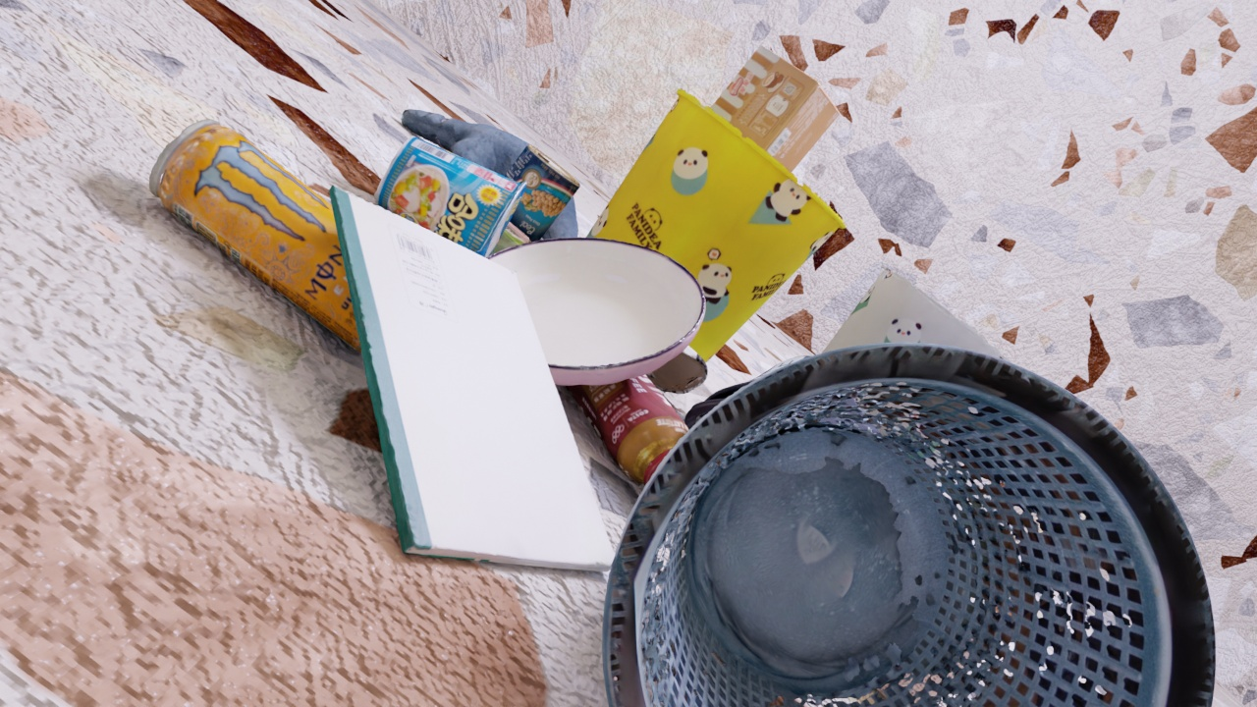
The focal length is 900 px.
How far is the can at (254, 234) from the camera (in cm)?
50.9
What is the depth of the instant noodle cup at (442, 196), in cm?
81.2
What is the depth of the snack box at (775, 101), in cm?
100.7
